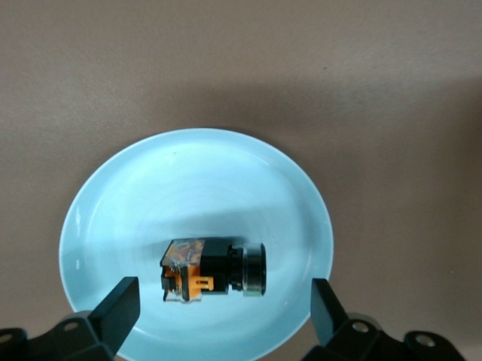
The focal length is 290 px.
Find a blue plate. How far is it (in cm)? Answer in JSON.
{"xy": [186, 183], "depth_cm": 20.2}
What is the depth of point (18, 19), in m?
0.167
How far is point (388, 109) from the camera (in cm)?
21.3
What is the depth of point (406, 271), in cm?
25.3
